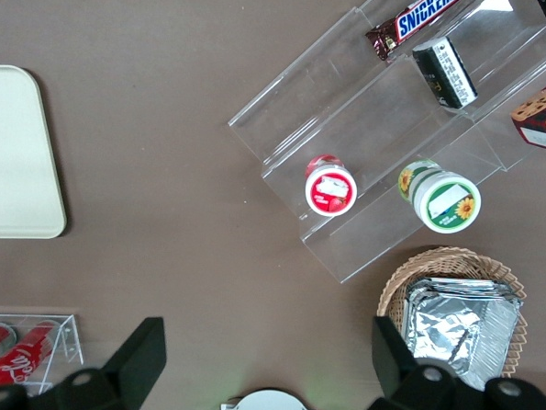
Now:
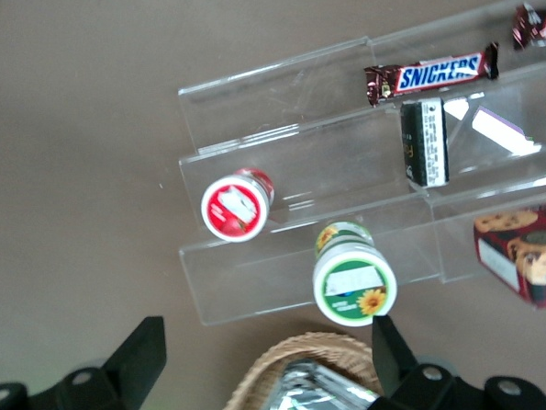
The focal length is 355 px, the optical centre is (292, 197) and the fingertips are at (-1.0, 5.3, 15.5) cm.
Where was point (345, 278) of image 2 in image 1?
[440, 201]
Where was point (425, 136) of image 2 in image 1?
[445, 70]
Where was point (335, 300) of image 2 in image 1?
[440, 218]
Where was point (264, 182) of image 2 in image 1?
[337, 161]
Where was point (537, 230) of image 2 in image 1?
out of view
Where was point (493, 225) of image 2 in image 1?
[528, 112]
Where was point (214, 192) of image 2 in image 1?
[312, 187]
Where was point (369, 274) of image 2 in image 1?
[456, 190]
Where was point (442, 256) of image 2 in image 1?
[497, 153]
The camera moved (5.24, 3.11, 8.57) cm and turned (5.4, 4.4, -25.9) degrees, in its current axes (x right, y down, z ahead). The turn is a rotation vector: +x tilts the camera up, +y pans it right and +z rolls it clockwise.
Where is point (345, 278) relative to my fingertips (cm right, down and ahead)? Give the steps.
In image 1: (440, 201)
Lens distortion: small
With the camera's turn undone = (440, 201) rotated by (-5.4, -4.4, 25.9) degrees = (388, 291)
Disparity in x = 388 - 345 = 43 px
Pixels from centre = 388 - 292 = 96 px
Depth = (focal length * move right - pixels from centre * move ahead) / disparity = (355 * 5.24 - 96 * 8.57) / 43 = (1860.2 - 822.72) / 43 = 1037.48 / 43 = 24.1 cm
Right of the camera = (x - centre x) * depth / focal length = (345 - 292) * 24.1 / 355 = 3.6 cm
Down from the camera = (y - centre y) * depth / focal length = (278 - 197) * 24.1 / 355 = 5.5 cm
From the fingertips = (right, down, depth) - fingertips = (3.6, 5.5, 24.1) - (-1.0, 5.3, 15.5) = (4.6, 0.2, 8.6) cm
Between the fingers? no
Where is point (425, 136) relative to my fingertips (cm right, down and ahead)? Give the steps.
In image 1: (445, 70)
Lens distortion: small
With the camera's turn undone = (445, 70) rotated by (-5.4, -4.4, 25.9) degrees = (442, 178)
Disparity in y = 178 - 136 = 42 px
Pixels from centre = 178 - 197 = -19 px
Depth = (focal length * move down - pixels from centre * move ahead) / disparity = (355 * 3.11 - (-19) * 8.57) / 42 = (1104.05 - (-162.83)) / 42 = 1266.88 / 42 = 30.2 cm
Right of the camera = (x - centre x) * depth / focal length = (425 - 292) * 30.2 / 355 = 11.3 cm
Down from the camera = (y - centre y) * depth / focal length = (136 - 197) * 30.2 / 355 = -5.2 cm
From the fingertips = (right, down, depth) - fingertips = (11.3, -5.2, 30.2) - (-1.0, 5.3, 15.5) = (12.3, -10.5, 14.7) cm
Between the fingers? no
